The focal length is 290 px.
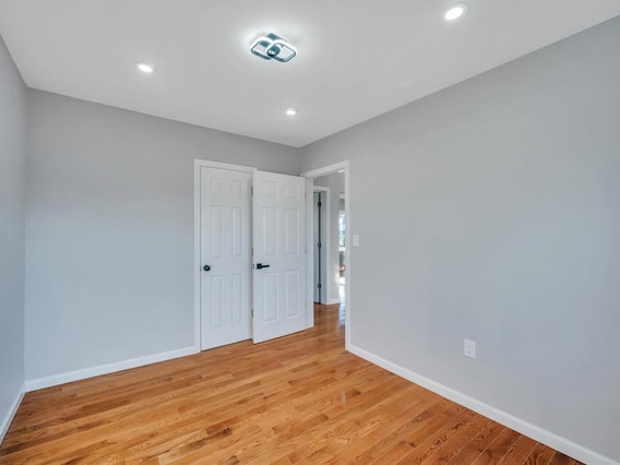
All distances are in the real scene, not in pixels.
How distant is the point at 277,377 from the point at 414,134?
8.31ft

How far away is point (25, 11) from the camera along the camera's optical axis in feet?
4.83

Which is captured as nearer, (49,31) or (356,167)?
(49,31)

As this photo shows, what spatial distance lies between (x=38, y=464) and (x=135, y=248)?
1655mm

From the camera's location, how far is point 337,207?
5.26 meters

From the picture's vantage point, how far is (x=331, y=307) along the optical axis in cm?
503

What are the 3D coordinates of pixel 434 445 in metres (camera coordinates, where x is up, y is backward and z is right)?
(-1.33, -1.83, 0.77)

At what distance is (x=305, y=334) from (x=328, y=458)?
6.71 ft

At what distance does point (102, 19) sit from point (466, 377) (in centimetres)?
338

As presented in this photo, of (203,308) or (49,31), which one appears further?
(203,308)

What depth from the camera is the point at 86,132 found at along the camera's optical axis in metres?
2.49

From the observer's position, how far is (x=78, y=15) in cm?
151

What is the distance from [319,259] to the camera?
17.1ft

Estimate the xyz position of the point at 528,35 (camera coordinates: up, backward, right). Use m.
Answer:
(1.18, -1.78, 1.30)

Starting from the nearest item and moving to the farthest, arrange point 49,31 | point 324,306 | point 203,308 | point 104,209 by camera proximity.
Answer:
1. point 49,31
2. point 104,209
3. point 203,308
4. point 324,306

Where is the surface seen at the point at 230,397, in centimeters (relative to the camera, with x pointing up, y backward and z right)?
(-133, -228, -65)

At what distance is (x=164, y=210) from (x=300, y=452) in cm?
242

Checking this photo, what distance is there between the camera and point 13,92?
1.91 m

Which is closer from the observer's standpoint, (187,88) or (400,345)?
(187,88)

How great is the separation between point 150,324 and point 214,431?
1401mm

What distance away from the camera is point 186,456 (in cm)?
165

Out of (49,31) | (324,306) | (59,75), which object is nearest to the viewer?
(49,31)

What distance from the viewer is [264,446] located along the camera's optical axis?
1757mm
